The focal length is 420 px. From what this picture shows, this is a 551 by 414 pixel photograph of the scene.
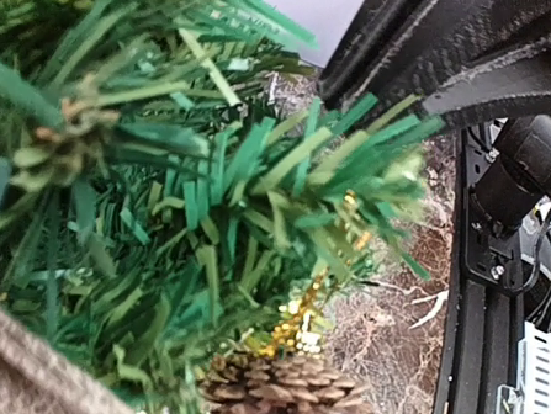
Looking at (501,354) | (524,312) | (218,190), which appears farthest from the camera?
(524,312)

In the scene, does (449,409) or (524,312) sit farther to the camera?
(524,312)

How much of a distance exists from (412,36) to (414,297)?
28.8 cm

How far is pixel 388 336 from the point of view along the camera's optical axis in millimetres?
297

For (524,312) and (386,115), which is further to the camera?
(524,312)

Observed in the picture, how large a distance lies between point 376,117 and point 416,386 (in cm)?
25.6

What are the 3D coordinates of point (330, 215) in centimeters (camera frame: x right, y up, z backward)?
(0.9, -0.1, -7.1)

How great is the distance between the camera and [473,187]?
1.342 ft

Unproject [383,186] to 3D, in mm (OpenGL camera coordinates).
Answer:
(19, 4, -72)

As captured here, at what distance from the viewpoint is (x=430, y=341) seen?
30.2 cm

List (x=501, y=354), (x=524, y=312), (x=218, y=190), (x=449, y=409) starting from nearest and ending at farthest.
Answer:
(x=218, y=190), (x=449, y=409), (x=501, y=354), (x=524, y=312)

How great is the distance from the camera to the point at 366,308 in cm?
30.9

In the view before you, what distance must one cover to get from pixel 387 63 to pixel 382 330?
0.26 meters

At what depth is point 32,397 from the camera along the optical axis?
0.04m

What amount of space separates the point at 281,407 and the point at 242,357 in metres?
0.01

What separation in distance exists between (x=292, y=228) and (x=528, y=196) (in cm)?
36.7

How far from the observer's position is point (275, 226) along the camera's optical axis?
0.07m

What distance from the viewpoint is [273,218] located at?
2.72 inches

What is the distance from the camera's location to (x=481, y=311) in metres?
0.33

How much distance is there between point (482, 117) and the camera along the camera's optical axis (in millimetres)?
88

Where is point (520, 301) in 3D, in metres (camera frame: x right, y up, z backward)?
(0.234, -0.085, -0.348)

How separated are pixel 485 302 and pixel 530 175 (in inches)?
4.75
